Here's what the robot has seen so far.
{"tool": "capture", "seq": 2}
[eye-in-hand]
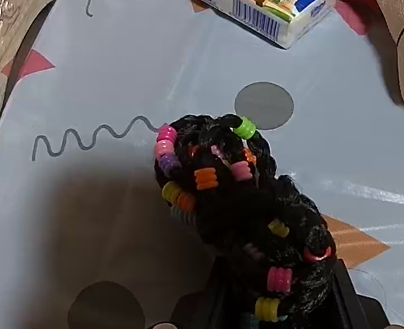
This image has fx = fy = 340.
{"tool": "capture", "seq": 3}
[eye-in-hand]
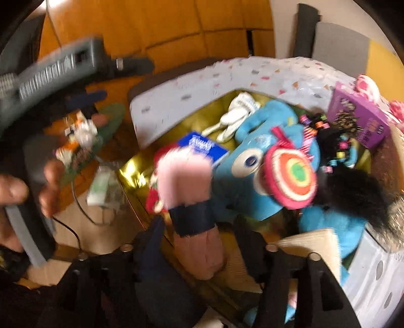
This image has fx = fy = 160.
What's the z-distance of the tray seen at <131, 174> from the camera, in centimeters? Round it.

24 cm.

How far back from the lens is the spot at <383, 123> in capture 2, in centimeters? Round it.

14 cm.

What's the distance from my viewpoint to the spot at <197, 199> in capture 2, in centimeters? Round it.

11 cm.

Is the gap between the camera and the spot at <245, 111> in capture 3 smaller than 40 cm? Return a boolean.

True

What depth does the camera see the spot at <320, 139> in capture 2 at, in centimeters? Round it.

14 cm.

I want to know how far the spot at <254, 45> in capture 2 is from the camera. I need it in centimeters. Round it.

17 cm.

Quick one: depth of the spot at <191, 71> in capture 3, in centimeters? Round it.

57 cm.

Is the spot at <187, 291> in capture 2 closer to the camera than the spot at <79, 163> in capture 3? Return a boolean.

True

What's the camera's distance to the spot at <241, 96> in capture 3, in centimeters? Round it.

25 cm.

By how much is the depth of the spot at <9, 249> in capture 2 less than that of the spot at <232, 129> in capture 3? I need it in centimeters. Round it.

11 cm.

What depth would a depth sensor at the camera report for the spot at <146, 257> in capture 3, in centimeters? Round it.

8 cm.

